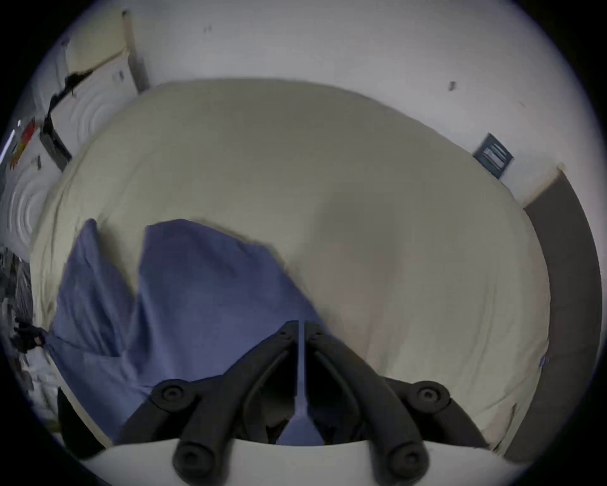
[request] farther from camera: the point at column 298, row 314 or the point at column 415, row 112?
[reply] the point at column 415, row 112
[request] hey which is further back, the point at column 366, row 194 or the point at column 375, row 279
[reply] the point at column 366, row 194
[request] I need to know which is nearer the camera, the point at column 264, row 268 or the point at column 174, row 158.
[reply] the point at column 264, row 268
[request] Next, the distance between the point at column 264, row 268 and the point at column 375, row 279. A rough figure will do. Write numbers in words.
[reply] twelve centimetres
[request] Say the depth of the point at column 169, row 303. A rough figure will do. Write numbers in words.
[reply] fifteen centimetres
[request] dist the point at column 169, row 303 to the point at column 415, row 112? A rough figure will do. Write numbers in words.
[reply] eighty-one centimetres
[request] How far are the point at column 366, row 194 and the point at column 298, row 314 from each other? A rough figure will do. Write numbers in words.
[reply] seventeen centimetres
